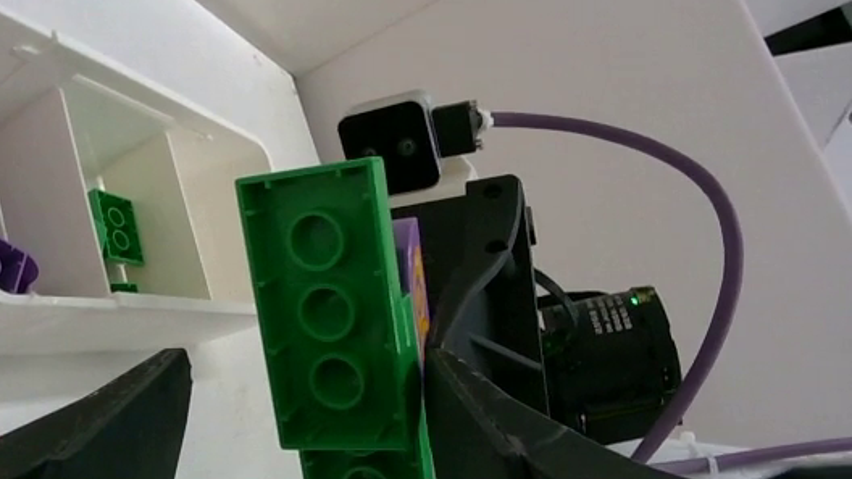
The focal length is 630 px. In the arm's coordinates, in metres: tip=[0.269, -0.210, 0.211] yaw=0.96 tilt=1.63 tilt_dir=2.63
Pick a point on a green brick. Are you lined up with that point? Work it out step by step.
Green brick: pixel (338, 331)
Going straight down, the gripper lands at: (314, 361)
Offset right in the picture ≈ -0.006 m, after correcting for the viewing angle (in raw pixels, the point is right of the landing spot)
Offset up in the picture ≈ 0.000 m
Picture right, in the arm's axes = (cos(yaw), sin(yaw)) = (cos(0.96), sin(0.96)) = (0.574, 0.819)
Picture up, in the arm's axes = (-sin(yaw), cos(yaw)) = (-0.819, 0.574)
Move = offset right × picture right + offset up × picture up = -0.006 × (0.574, 0.819) + 0.000 × (-0.819, 0.574) = (-0.003, -0.005) m
New position = tip + move = (0.269, -0.210) + (-0.003, -0.005) = (0.266, -0.215) m
Length of the move = √((-0.003)² + (-0.005)²) = 0.006 m
Lined up (within 0.02 m)? 0.006 < 0.02, so yes
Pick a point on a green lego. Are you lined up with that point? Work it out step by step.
Green lego: pixel (112, 210)
Going straight down, the gripper lands at: (314, 361)
Offset right in the picture ≈ 0.032 m, after correcting for the viewing angle (in raw pixels, the point is left of the landing spot)
Offset up in the picture ≈ 0.223 m
Picture right, in the arm's axes = (cos(yaw), sin(yaw)) = (cos(0.96), sin(0.96)) = (0.574, 0.819)
Picture up, in the arm's axes = (-sin(yaw), cos(yaw)) = (-0.819, 0.574)
Move = offset right × picture right + offset up × picture up = 0.032 × (0.574, 0.819) + 0.223 × (-0.819, 0.574) = (-0.164, 0.154) m
New position = tip + move = (0.269, -0.210) + (-0.164, 0.154) = (0.105, -0.056) m
Length of the move = √((-0.164)² + 0.154²) = 0.225 m
Lined up (within 0.02 m)? 0.225 ≥ 0.02, so no
